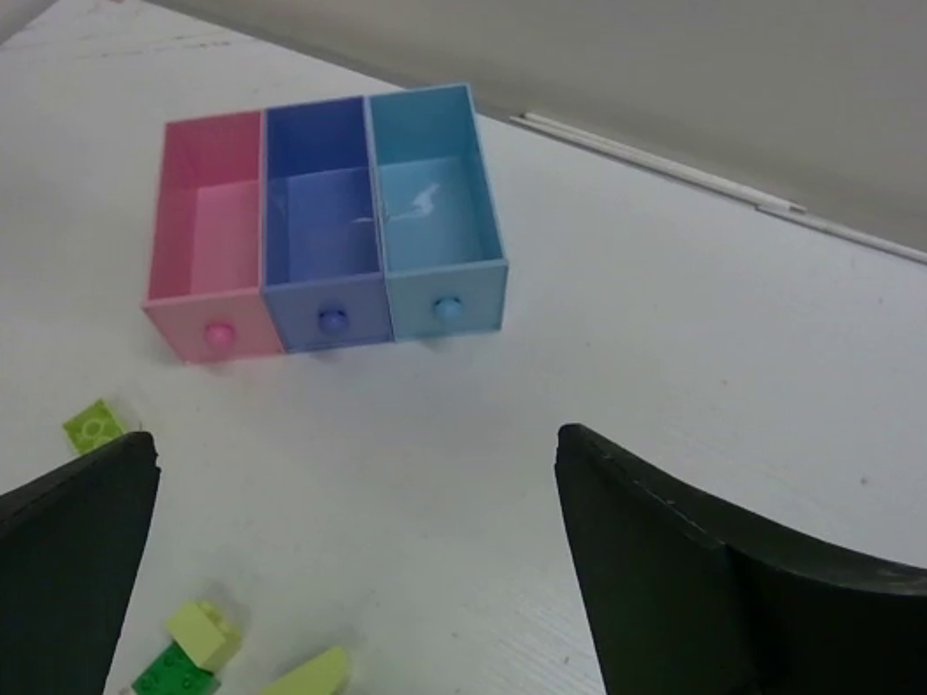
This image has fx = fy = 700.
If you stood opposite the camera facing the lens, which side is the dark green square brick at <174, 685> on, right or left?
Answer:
right
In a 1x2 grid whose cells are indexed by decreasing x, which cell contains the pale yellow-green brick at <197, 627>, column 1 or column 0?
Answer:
column 1
